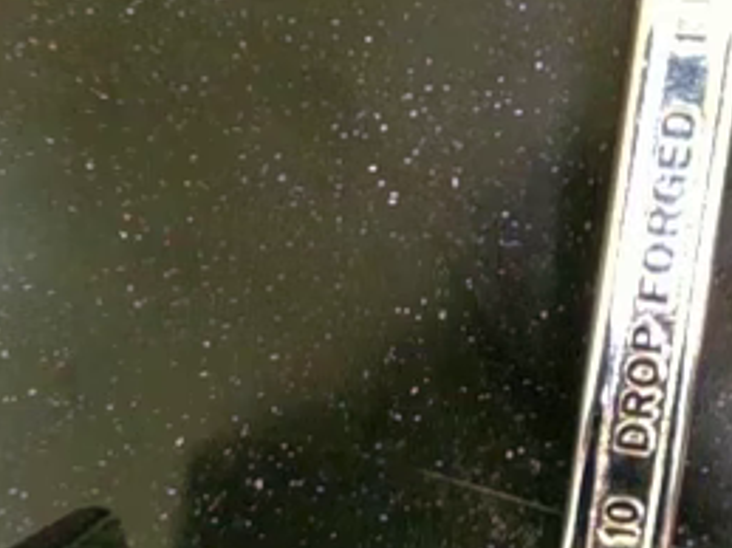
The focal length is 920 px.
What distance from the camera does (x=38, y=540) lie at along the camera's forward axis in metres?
0.097

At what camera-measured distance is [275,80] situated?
4.53 inches

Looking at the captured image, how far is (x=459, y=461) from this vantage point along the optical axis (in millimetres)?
111

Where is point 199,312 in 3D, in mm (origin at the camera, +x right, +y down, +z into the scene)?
(-19, 4, 118)

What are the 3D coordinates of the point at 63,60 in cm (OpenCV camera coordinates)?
(-3.6, -2.7, 12.1)

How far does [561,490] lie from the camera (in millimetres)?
107

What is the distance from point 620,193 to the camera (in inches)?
4.08

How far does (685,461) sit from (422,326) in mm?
35

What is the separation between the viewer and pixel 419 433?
11.2cm

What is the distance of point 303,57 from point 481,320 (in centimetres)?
3.9

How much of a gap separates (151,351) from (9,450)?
0.071 ft

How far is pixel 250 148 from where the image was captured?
0.380ft

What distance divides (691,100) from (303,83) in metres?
0.047

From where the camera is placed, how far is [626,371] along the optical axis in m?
0.105

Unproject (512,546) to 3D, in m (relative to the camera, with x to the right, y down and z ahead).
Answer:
(0.018, 0.032, 0.109)

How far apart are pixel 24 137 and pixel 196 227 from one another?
0.025 meters

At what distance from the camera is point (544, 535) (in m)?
0.108

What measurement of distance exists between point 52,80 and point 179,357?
0.124ft
